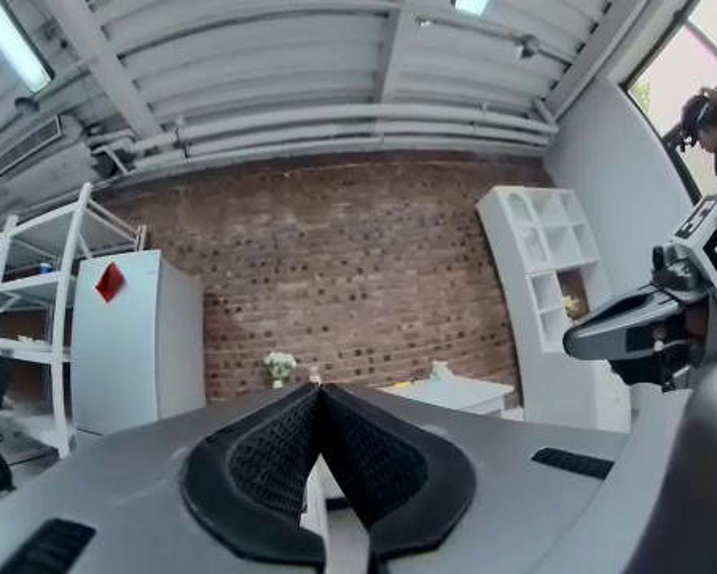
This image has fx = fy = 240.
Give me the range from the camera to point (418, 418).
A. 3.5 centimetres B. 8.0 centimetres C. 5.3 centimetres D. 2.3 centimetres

B

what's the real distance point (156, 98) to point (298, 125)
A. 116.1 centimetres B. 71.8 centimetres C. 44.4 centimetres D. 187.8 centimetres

A

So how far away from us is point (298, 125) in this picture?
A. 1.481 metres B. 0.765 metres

A

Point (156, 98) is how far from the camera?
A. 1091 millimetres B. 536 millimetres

A

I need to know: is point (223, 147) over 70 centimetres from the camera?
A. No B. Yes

B

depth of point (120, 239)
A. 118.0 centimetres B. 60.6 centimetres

A

